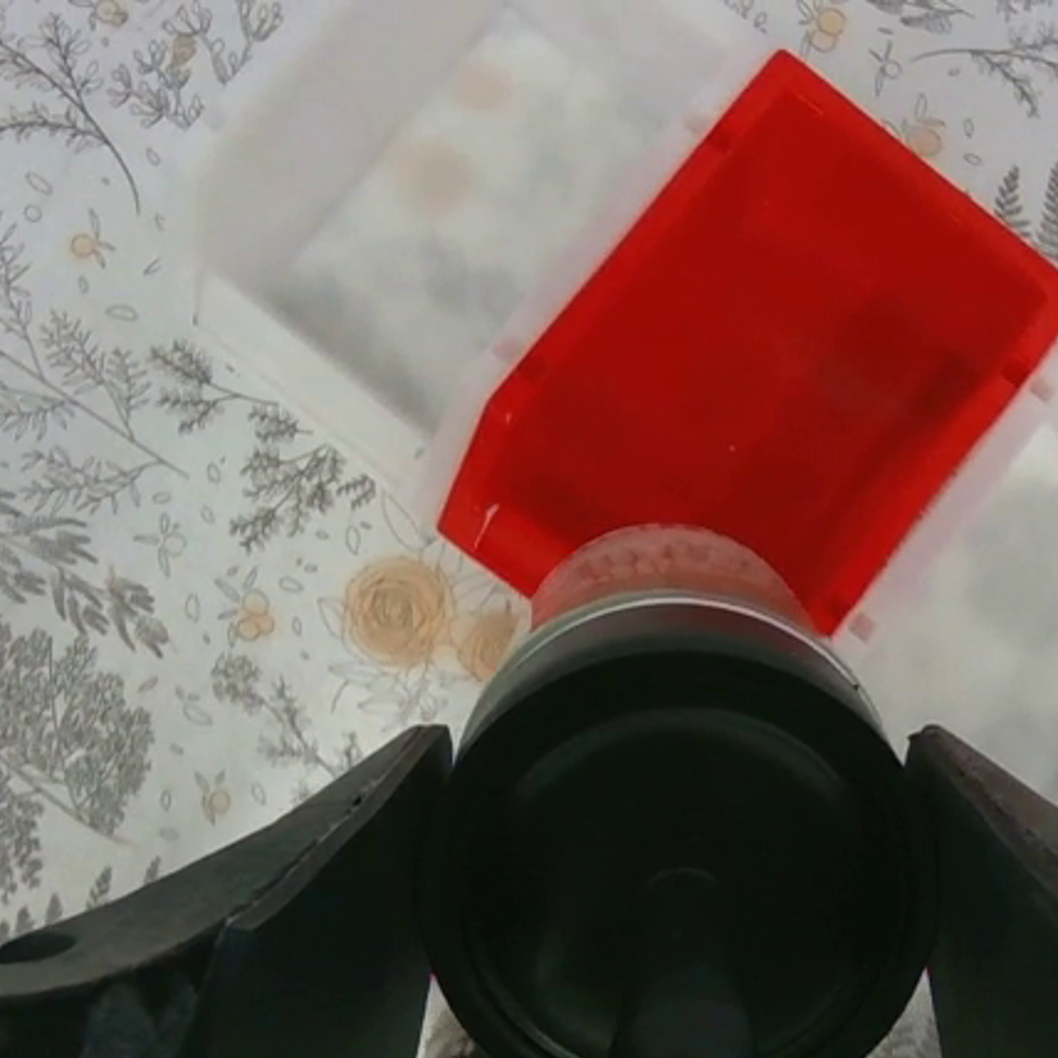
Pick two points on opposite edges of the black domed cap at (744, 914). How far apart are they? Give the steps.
True size ≈ 6.1 cm
Opposite edges: (471, 737), (898, 1014)
Apparent size = √((898 - 471)² + (1014 - 737)²) = 509 px
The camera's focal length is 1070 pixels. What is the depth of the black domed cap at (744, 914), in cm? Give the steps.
Depth = focal length · true size / apparent size = 1070 · 6.1 / 509 = 12.8 cm
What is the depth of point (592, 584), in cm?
15.8
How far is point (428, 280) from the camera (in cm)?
39.1
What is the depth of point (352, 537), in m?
0.389
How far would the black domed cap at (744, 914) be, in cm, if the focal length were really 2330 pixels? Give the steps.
Depth = focal length · true size / apparent size = 2330 · 6.1 / 509 = 27.9 cm
